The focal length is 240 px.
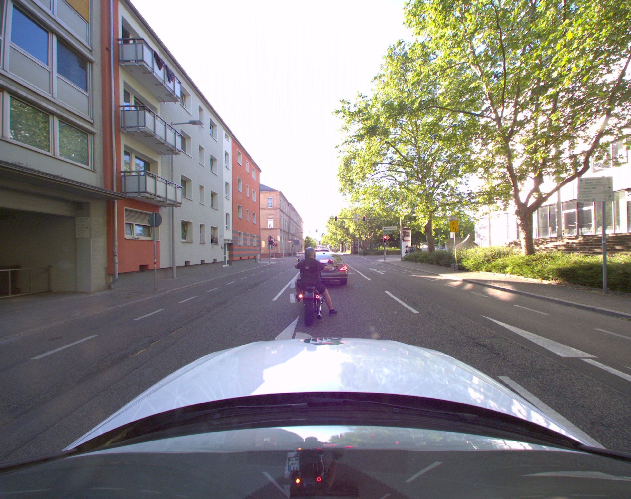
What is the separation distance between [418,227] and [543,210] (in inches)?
675

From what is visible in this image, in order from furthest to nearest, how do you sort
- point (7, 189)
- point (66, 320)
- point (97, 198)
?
1. point (97, 198)
2. point (7, 189)
3. point (66, 320)

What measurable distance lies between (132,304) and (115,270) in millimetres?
3020

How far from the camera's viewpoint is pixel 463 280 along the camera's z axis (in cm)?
1134

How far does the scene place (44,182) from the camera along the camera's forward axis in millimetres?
6834

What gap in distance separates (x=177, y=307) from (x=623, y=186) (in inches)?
1124

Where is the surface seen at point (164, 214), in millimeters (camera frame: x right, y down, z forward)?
(-8378, -1808, 12736)

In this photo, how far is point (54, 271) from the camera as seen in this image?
9051mm

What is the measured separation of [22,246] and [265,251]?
1560 inches

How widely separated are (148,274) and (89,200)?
420 centimetres

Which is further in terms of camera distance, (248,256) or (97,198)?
(248,256)

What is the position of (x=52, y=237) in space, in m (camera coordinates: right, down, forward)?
(-10.27, -0.41, 9.06)

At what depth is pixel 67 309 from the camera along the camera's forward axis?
6.71m

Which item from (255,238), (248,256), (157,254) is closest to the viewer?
(157,254)

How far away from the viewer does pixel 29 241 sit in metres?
9.08

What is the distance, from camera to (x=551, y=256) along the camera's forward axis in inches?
403

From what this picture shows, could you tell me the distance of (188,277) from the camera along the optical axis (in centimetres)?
1393

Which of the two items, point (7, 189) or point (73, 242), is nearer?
point (7, 189)

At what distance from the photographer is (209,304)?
23.2ft

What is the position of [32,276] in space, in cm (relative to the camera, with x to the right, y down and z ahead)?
(-1112, 110, 912)

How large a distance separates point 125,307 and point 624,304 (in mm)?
13502

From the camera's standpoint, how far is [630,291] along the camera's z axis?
6829mm

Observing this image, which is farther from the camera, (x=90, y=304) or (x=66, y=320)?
(x=90, y=304)
